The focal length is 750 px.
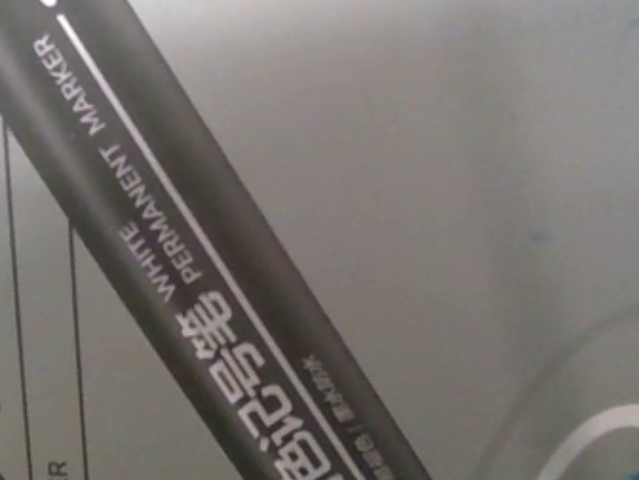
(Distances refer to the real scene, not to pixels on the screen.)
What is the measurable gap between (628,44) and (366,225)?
0.092ft

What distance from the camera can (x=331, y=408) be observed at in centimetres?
7.1

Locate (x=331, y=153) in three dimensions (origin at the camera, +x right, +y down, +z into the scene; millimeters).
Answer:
(1, -8, 66)

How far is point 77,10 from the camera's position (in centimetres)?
6.3

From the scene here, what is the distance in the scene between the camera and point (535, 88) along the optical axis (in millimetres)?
66

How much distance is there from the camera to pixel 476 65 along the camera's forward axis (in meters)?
0.065

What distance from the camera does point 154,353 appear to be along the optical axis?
0.069m

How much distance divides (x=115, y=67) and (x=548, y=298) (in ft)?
0.147

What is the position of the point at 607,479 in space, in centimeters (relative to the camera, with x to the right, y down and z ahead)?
(2.8, 2.3, 7.5)

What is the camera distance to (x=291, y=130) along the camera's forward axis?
6.6cm

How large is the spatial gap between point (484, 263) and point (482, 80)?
0.017 metres

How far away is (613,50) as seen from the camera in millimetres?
66

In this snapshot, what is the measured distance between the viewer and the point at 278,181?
67mm

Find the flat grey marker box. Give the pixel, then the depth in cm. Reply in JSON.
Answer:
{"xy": [354, 143], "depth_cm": 6.6}

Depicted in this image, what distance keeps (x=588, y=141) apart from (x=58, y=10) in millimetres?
48
